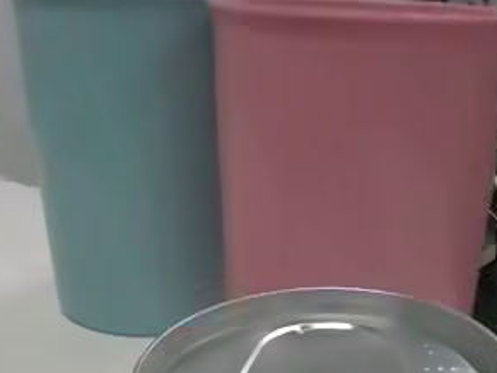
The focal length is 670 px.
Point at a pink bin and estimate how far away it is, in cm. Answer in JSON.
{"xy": [383, 144], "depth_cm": 30.6}
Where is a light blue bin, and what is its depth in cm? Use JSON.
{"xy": [122, 110], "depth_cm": 40.0}
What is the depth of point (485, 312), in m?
2.384
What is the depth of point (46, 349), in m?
0.448
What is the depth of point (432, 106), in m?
0.302
